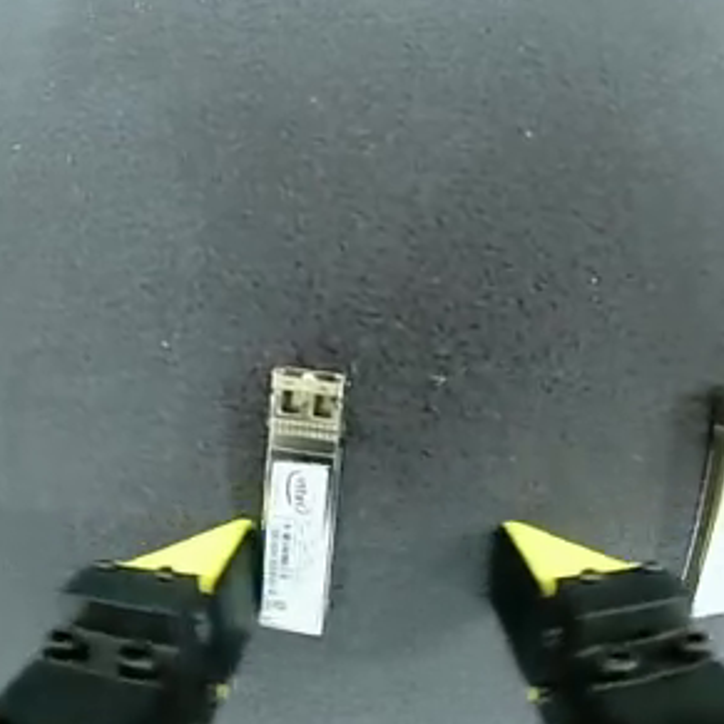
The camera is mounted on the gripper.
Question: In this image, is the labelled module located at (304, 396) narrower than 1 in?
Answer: yep

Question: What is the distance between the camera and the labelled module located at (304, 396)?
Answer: 3.7 in

